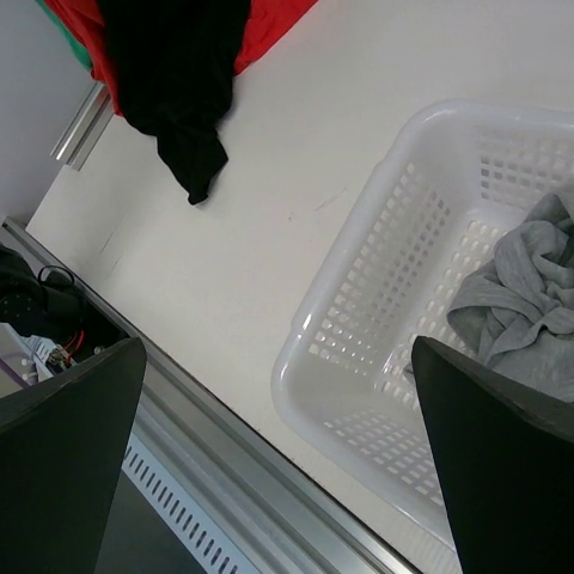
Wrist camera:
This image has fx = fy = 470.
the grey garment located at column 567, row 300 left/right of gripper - Right
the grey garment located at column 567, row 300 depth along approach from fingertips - 0.098 m
